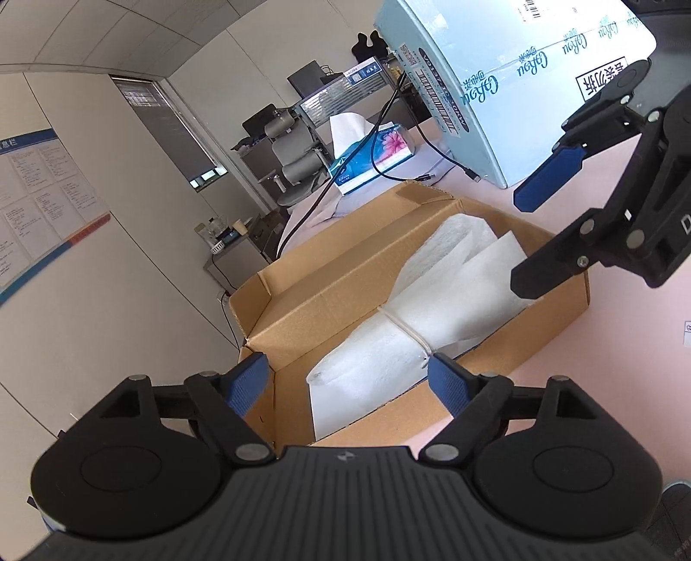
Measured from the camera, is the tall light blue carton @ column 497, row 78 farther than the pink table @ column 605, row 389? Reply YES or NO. YES
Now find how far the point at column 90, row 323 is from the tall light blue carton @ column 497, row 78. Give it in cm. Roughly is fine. roughly 156 cm
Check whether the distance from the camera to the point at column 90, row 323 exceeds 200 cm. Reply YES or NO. NO
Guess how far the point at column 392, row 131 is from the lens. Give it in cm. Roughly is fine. I'd say 51 cm.
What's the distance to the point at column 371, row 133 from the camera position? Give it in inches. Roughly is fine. 20 in from the camera.
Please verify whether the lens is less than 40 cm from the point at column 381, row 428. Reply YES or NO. YES
